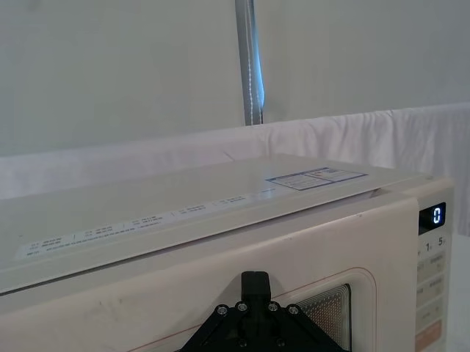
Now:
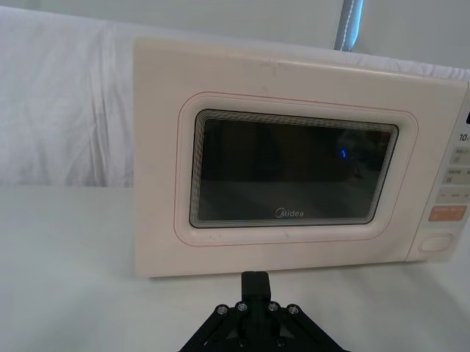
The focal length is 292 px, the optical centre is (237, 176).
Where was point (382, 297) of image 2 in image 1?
out of view
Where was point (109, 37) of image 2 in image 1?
out of view
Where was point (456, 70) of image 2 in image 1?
[368, 116]
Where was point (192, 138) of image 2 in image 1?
out of view
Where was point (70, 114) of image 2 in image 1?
out of view
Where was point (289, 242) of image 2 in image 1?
out of view
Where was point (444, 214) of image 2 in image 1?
[422, 341]
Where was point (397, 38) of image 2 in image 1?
[303, 89]
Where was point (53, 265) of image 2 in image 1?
out of view
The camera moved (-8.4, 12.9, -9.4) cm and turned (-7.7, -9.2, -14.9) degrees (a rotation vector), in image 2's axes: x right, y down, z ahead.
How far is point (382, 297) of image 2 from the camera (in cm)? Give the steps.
Same point in image 1: out of view, so can't triangulate
Depth by eye ≈ 34.5 cm
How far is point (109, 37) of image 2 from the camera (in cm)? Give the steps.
Same point in image 1: out of view, so can't triangulate
Depth by eye ≈ 54.3 cm
